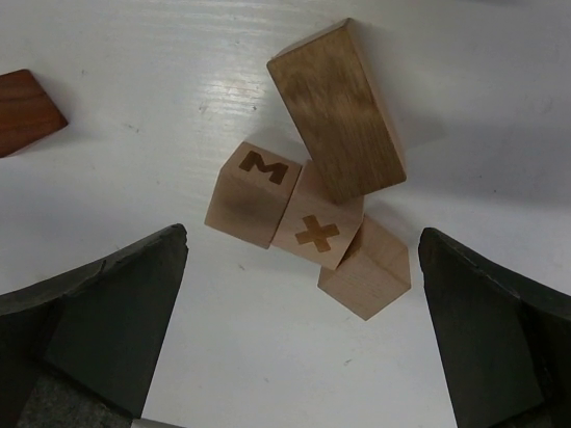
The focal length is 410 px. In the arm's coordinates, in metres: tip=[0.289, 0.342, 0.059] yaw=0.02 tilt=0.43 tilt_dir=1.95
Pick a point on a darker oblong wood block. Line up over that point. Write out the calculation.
Darker oblong wood block: at (18, 115)
Spot straight below the gripper: (310, 215)
Offset right in the image ≈ -0.125 m
Offset up in the image ≈ 0.034 m
Image right, in the arm's axes = (cos(yaw), sin(yaw)) = (cos(0.02), sin(0.02)) = (1.000, 0.020)
Image up, in the arm's axes = (-sin(yaw), cos(yaw)) = (-0.020, 1.000)
Move = offset right × image right + offset up × image up = -0.125 × (1.000, 0.020) + 0.034 × (-0.020, 1.000) = (-0.126, 0.032) m
Goal = tip + move = (0.289, 0.342) + (-0.126, 0.032) = (0.163, 0.374) m
Length of the move = √((-0.126)² + 0.032²) = 0.130 m
Lined up to begin with (within 0.02 m)? 0.130 ≥ 0.02, so no
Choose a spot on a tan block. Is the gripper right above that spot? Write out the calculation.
Tan block: at (256, 184)
Spot straight below the gripper: (310, 215)
Offset right in the image ≈ -0.021 m
Offset up in the image ≈ 0.011 m
Image right, in the arm's axes = (cos(yaw), sin(yaw)) = (cos(0.02), sin(0.02)) = (1.000, 0.020)
Image up, in the arm's axes = (-sin(yaw), cos(yaw)) = (-0.020, 1.000)
Move = offset right × image right + offset up × image up = -0.021 × (1.000, 0.020) + 0.011 × (-0.020, 1.000) = (-0.021, 0.011) m
Goal = tip + move = (0.289, 0.342) + (-0.021, 0.011) = (0.268, 0.353) m
Length of the move = √((-0.021)² + 0.011²) = 0.024 m
Lined up (within 0.02 m)? 0.024 ≥ 0.02, so no
